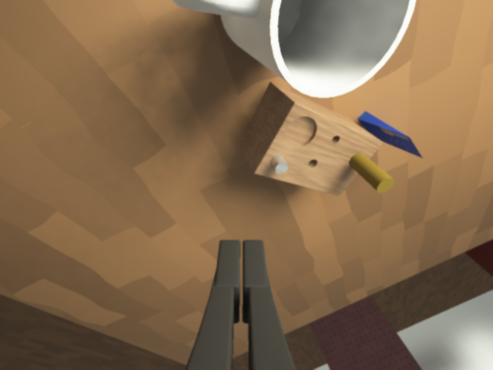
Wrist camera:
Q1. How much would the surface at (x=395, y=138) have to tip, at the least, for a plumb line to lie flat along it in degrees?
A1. 10

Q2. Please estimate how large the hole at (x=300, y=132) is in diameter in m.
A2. 0.03

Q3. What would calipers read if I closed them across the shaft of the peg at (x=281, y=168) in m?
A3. 0.01

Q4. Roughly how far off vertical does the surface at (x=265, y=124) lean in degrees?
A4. 0

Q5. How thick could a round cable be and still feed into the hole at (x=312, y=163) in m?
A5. 0.01

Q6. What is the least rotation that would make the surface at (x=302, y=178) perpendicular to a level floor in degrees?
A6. 90

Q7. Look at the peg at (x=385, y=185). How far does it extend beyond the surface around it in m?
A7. 0.04

